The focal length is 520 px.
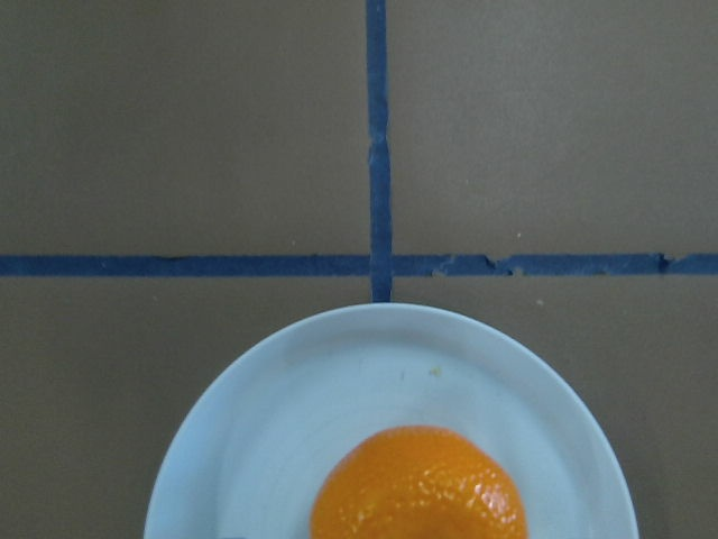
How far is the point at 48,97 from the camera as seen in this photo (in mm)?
251

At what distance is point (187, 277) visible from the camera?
0.767 ft

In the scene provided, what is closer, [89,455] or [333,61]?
[89,455]

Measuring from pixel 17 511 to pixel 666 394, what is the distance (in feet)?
0.921

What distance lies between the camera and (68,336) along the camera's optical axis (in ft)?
0.751

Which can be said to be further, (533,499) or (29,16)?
(29,16)

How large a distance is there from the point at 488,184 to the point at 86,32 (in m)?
0.212

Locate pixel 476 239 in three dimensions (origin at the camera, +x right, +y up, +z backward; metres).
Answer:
(0.053, 0.013, -0.236)

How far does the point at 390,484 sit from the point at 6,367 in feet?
0.574

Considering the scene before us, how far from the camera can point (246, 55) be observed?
0.254 meters

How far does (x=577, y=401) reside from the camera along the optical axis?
0.667 ft

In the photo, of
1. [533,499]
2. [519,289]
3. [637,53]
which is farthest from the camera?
[637,53]

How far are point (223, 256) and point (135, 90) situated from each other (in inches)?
3.73

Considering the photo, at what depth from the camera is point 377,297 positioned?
0.761 ft

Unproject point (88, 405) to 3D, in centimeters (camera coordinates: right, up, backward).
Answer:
(-11.7, -6.0, -22.4)

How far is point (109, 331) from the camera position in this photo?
0.751ft

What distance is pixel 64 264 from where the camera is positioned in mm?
235

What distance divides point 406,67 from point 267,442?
184 millimetres

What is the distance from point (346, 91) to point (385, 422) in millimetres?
154

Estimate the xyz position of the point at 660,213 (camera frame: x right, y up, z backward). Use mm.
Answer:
(137, 25, -237)

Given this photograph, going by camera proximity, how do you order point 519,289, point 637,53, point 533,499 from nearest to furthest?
point 533,499 < point 519,289 < point 637,53

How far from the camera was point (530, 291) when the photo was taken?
0.231 meters

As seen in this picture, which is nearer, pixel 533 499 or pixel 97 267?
pixel 533 499
